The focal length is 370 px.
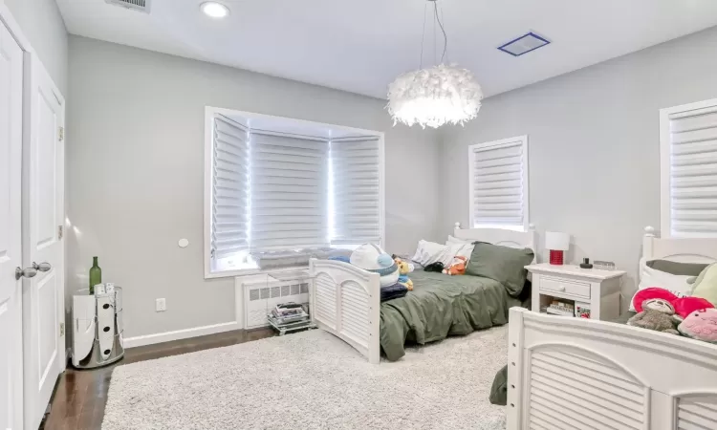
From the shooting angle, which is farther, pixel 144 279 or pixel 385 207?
pixel 385 207

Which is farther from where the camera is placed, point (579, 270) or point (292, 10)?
point (579, 270)

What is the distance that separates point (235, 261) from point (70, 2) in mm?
2447

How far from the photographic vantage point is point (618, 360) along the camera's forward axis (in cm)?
138

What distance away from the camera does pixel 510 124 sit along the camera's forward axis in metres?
4.25

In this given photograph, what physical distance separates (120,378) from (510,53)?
13.0 ft

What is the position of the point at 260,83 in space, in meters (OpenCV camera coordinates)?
(-0.99, -1.33, 3.78)

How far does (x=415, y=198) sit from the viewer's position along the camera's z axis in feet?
16.0

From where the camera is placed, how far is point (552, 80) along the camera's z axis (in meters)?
3.85

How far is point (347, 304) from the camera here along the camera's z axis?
317cm

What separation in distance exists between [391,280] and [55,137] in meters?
2.64

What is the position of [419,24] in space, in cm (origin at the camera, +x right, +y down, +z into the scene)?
(45, -142, 278)

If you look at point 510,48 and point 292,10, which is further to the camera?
point 510,48

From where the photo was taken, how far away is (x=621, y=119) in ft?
11.0

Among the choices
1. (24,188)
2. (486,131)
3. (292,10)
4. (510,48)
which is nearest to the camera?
(24,188)

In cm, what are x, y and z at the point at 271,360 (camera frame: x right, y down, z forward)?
(-67, 112, 287)

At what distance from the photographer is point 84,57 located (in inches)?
118

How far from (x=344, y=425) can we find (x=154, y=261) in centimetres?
225

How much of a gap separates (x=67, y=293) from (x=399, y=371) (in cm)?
264

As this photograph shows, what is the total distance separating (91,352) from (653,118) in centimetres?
486

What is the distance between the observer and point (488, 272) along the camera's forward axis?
12.4ft

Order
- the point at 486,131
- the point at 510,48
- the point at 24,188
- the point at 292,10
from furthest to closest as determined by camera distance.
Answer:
the point at 486,131 → the point at 510,48 → the point at 292,10 → the point at 24,188

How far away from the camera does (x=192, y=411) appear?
2164mm
